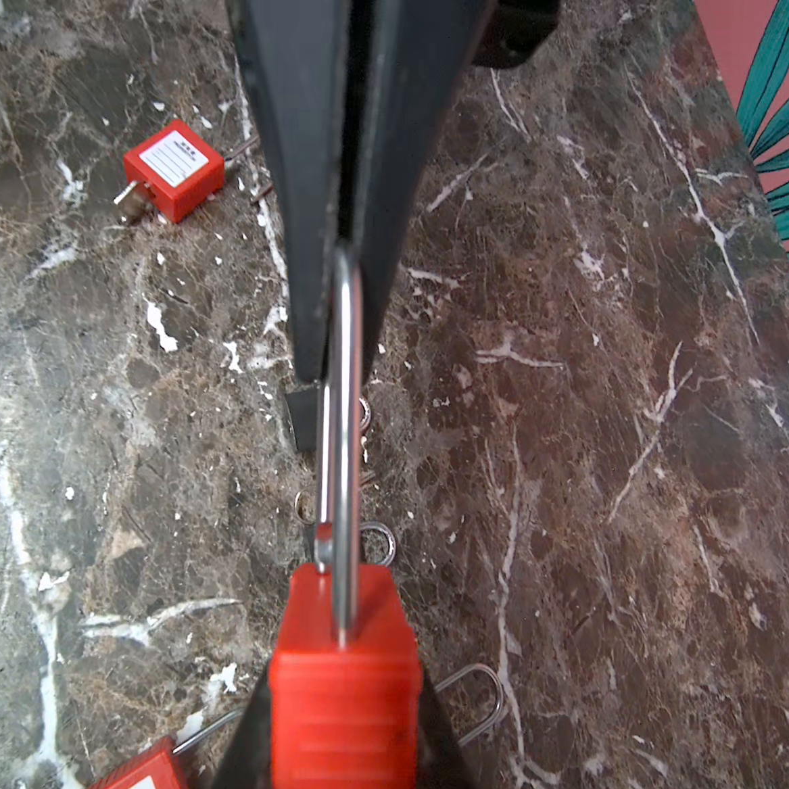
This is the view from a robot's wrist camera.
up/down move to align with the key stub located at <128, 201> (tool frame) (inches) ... up: 2.8
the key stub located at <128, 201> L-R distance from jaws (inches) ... left: 4.8
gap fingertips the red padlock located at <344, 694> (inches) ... 1.4
